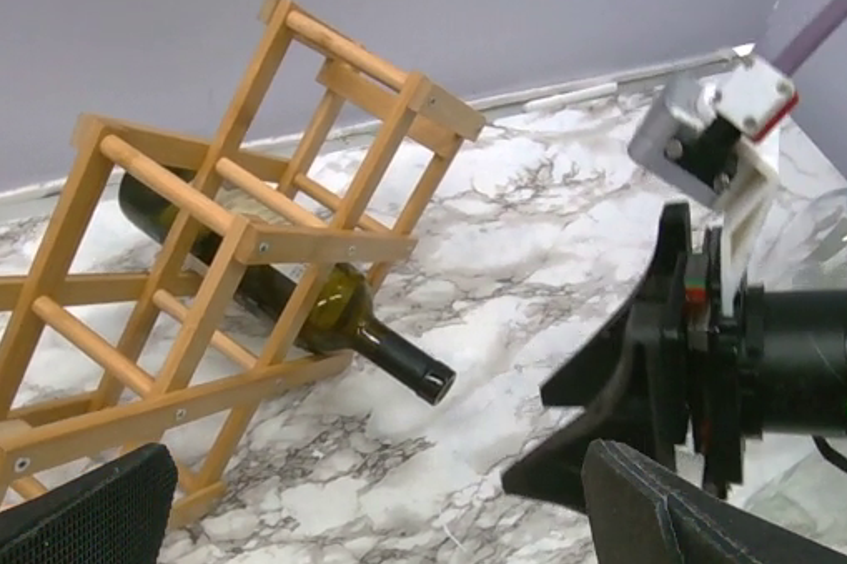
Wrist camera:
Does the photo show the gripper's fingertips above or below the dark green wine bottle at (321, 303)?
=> In the photo, the gripper's fingertips are below the dark green wine bottle at (321, 303).
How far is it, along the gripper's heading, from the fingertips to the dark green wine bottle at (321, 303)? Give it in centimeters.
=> 28.3 centimeters.
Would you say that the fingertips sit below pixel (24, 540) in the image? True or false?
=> False.
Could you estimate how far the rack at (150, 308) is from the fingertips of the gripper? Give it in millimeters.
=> Looks like 411 millimeters.
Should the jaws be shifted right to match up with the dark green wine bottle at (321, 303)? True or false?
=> False.
